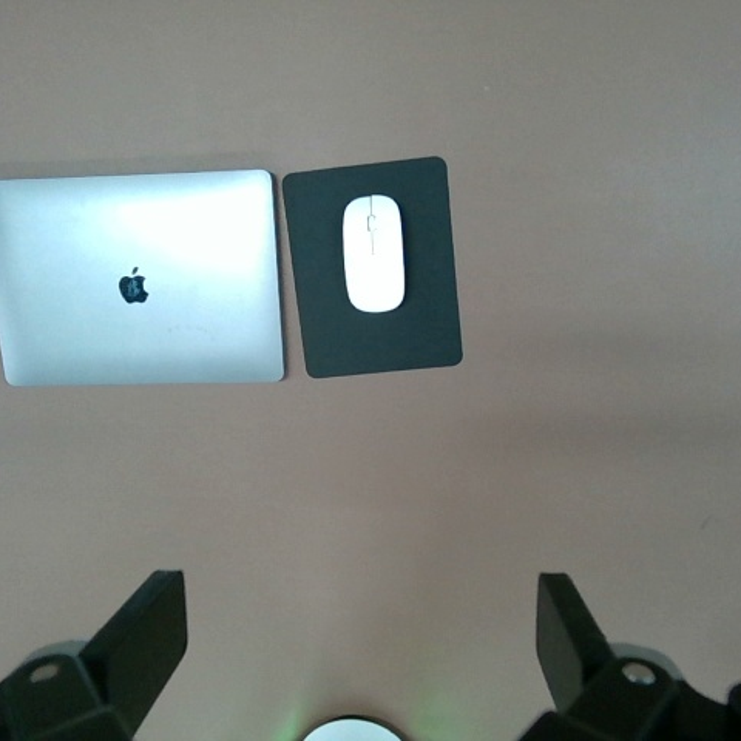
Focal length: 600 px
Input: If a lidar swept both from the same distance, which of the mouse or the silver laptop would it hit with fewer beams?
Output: the mouse
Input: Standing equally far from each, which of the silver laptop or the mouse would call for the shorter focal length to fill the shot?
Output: the silver laptop
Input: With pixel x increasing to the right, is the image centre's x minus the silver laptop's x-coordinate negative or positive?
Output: positive
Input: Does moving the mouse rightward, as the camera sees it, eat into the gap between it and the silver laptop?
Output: no
